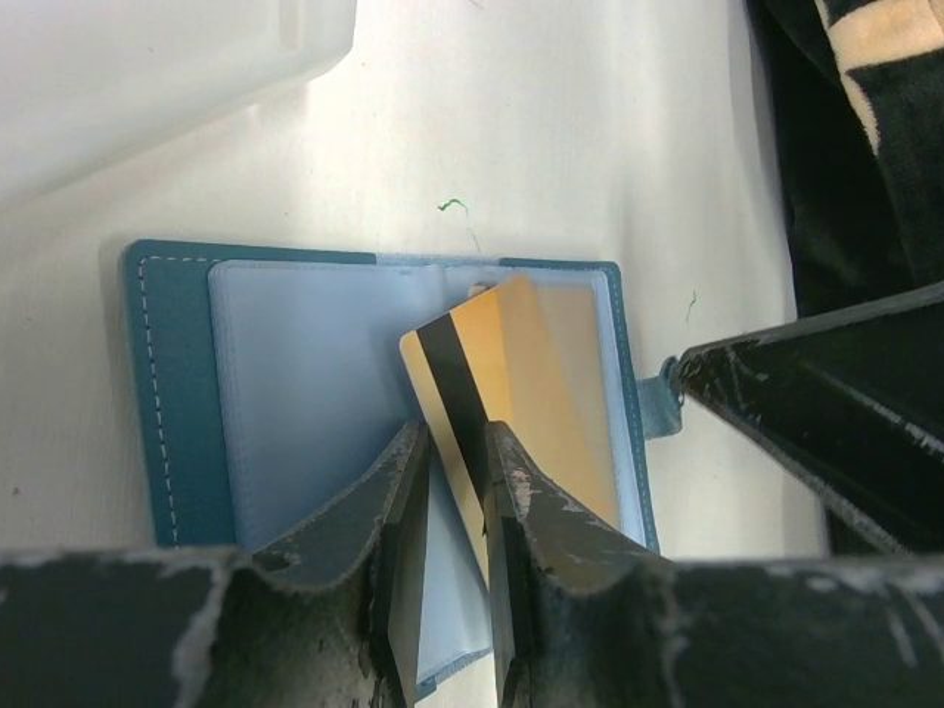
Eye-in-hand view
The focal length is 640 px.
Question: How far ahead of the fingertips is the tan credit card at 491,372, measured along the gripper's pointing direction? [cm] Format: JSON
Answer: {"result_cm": 2.2}

